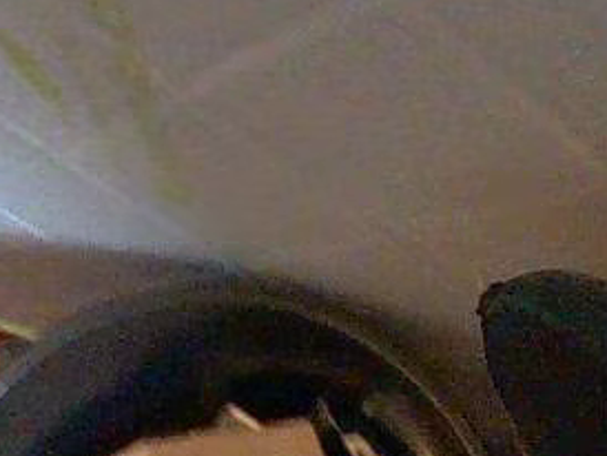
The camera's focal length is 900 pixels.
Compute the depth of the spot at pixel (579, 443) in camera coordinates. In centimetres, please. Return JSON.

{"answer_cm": 9.0}

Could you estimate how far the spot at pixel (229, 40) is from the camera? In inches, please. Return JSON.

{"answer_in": 10.4}

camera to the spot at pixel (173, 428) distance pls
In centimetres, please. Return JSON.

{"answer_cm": 52.3}

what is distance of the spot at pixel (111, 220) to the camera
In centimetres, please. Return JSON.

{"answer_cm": 43.4}

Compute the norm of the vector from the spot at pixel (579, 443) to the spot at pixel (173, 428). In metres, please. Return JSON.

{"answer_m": 0.456}

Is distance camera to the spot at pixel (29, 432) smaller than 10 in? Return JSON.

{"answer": false}

